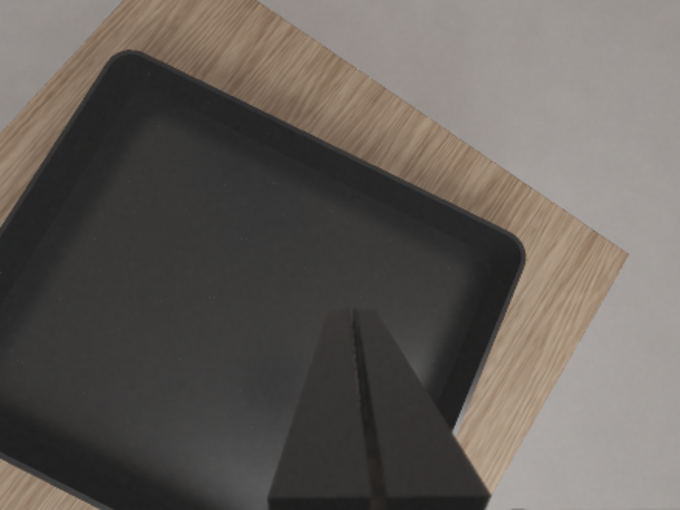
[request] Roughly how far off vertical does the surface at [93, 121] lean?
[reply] 0°
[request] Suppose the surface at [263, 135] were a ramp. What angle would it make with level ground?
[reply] 89°
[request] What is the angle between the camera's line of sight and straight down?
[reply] 13°
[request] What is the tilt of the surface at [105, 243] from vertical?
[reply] 90°
